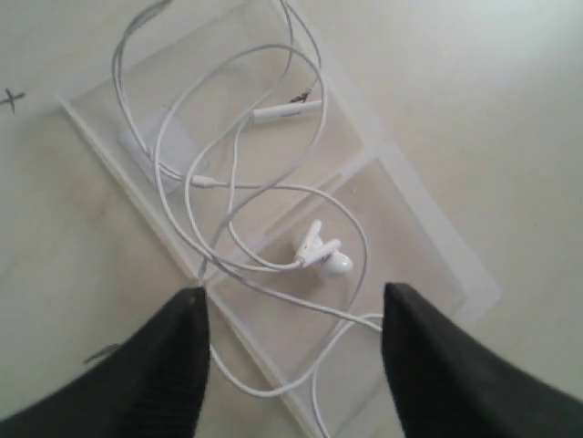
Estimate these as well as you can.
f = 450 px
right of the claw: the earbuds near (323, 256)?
Yes.
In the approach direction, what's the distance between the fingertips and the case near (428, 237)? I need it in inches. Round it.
4 inches.
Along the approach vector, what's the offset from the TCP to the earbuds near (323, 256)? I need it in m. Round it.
0.09 metres.
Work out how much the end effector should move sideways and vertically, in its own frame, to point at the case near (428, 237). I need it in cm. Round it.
Move 7 centimetres right and 3 centimetres down.
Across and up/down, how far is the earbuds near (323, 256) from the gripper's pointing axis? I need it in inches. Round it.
Right by 1 inch / down by 1 inch.
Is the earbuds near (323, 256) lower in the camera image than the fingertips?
No.
